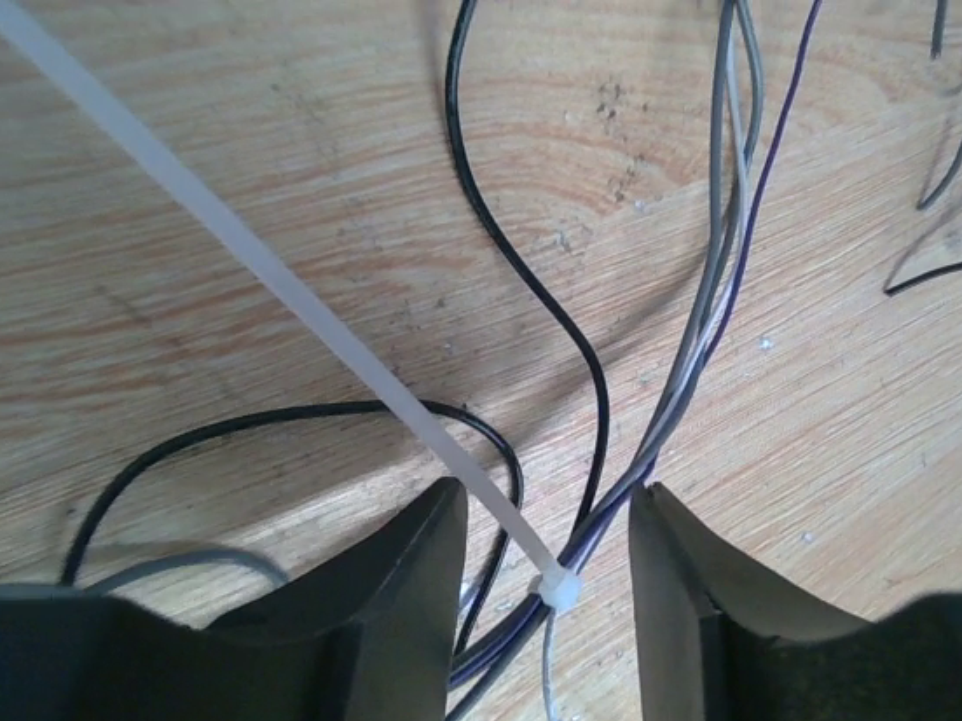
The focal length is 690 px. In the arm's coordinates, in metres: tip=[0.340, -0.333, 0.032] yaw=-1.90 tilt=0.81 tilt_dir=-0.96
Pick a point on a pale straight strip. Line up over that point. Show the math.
Pale straight strip: at (44, 48)
Spot straight below the gripper: (471, 475)
Error right in the image ≈ -0.074 m
Error up in the image ≈ 0.087 m
Image right, in the arm's axes = (cos(yaw), sin(yaw)) = (cos(-1.90), sin(-1.90)) = (-0.323, -0.946)
Image up, in the arm's axes = (-sin(yaw), cos(yaw)) = (0.946, -0.323)
Move = error right × image right + error up × image up = -0.074 × (-0.323, -0.946) + 0.087 × (0.946, -0.323) = (0.106, 0.042) m
Goal = tip + move = (0.340, -0.333) + (0.106, 0.042) = (0.446, -0.291) m
Length of the move = √(0.106² + 0.042²) = 0.114 m
Lined up already (within 0.02 m)? 0.114 ≥ 0.02, so no
